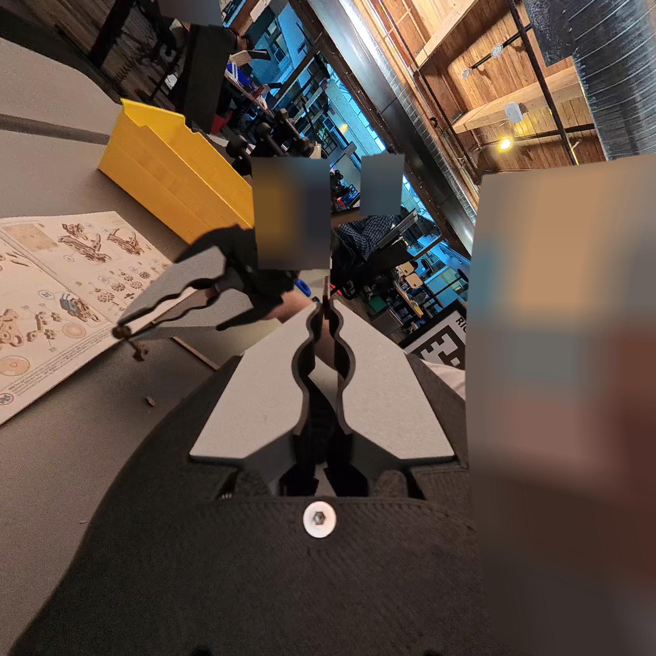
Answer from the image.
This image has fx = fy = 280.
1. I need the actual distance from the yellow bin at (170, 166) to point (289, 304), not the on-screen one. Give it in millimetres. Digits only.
268
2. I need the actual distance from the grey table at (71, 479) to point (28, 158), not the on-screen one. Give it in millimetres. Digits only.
361
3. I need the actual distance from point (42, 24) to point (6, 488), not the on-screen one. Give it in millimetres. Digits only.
3630
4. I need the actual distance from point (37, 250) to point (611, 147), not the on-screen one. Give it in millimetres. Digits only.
3246
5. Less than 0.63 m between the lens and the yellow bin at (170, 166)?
yes
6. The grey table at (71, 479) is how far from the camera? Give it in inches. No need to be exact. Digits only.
7
